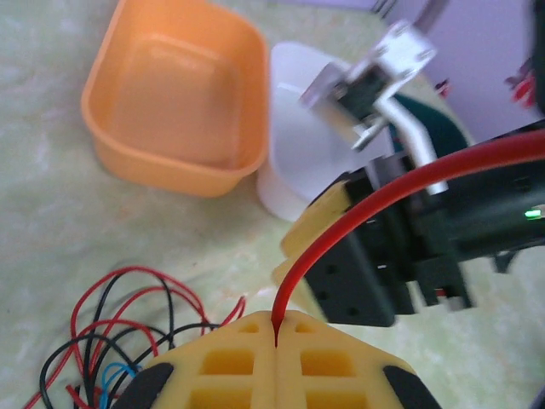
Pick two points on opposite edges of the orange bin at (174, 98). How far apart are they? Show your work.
Actual size ~ 17.5 cm
Opposite edges: (82, 98), (267, 98)
Size in the image = 267 - 82 = 185 px
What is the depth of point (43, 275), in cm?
25.3
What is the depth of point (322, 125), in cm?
47.5
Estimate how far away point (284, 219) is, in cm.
36.5
